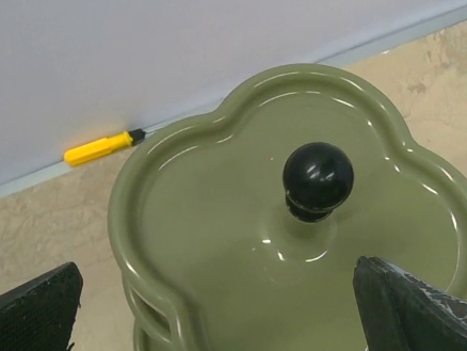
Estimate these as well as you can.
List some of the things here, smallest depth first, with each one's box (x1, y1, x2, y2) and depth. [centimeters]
- black ball: [283, 142, 354, 222]; 18.6 cm
- yellow black tool: [64, 129, 146, 166]; 54.7 cm

